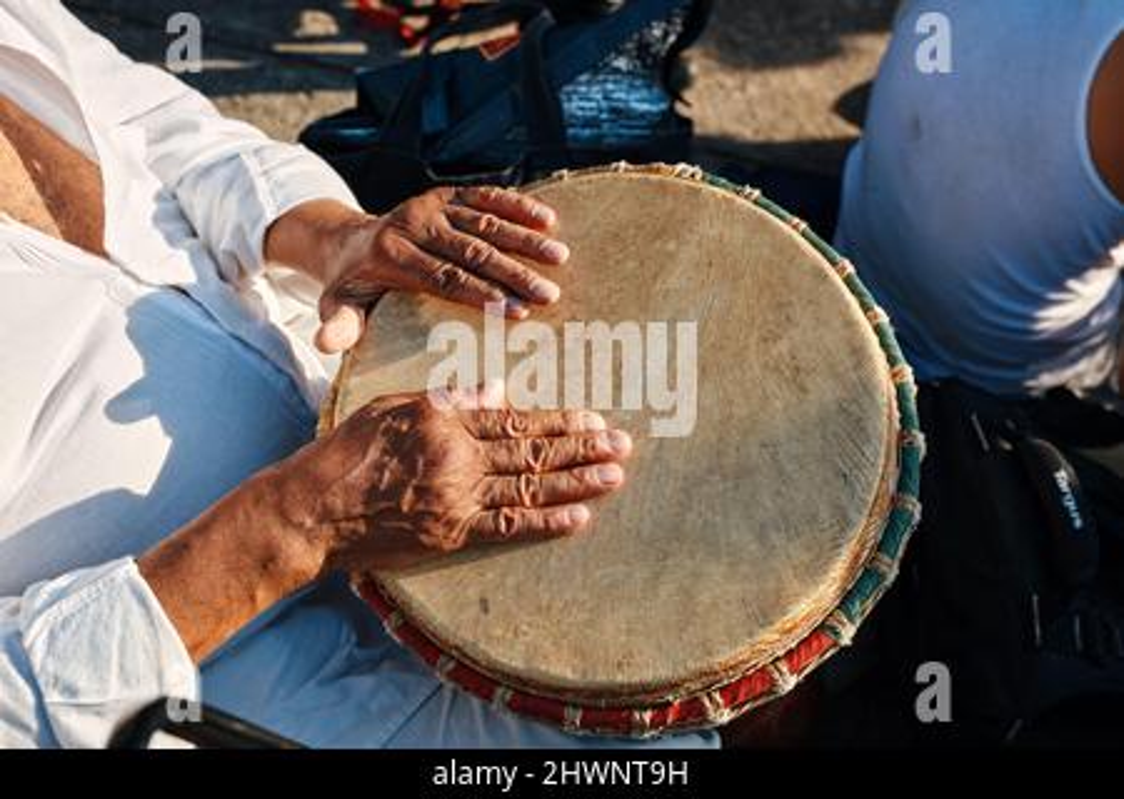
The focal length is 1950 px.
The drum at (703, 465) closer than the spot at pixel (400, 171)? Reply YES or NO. YES.
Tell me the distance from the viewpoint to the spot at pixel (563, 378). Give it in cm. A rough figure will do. 115 centimeters.
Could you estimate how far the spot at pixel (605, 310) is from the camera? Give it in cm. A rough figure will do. 116 centimeters.
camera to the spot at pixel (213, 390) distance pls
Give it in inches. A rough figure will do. 47 inches.
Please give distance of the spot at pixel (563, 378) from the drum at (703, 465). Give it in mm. 100 millimeters.
